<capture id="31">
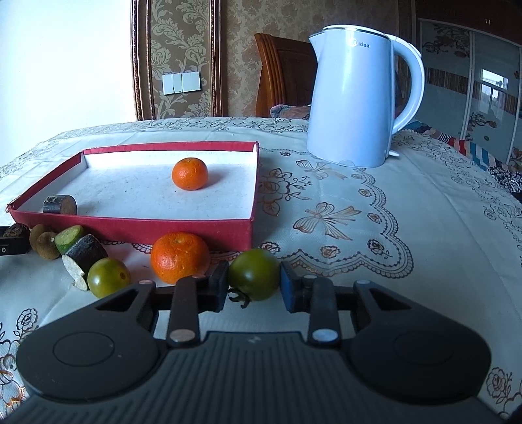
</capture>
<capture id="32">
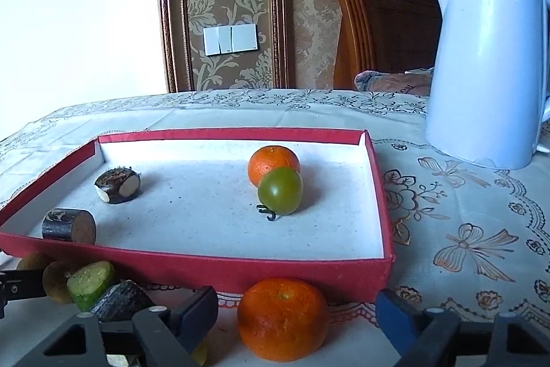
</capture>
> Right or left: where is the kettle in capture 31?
Right.
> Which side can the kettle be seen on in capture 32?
Right.
